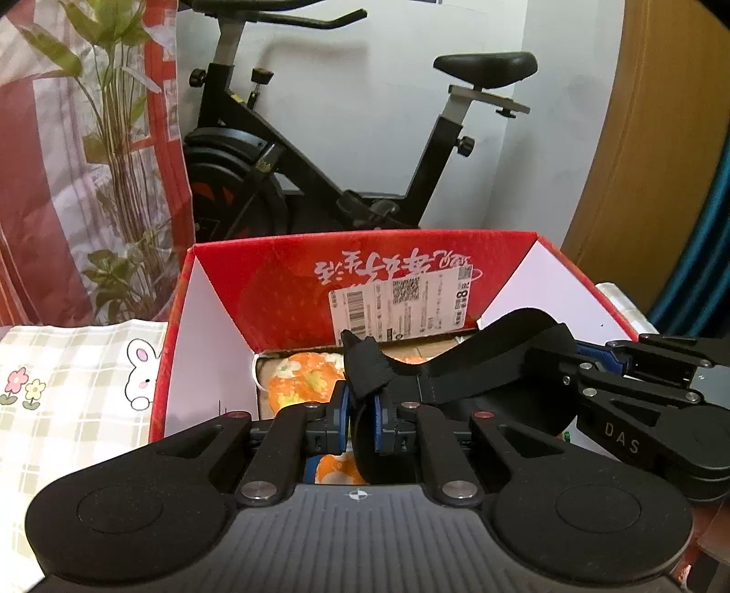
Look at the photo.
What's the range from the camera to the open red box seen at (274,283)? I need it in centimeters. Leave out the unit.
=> 25.7
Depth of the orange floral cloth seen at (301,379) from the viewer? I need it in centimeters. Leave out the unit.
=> 24.5
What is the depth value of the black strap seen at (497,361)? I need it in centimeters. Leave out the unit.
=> 19.2
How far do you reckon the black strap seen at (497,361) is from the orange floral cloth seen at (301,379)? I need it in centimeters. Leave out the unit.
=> 13.8
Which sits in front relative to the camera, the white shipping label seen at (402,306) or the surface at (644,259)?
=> white shipping label seen at (402,306)
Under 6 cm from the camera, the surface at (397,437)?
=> Nope
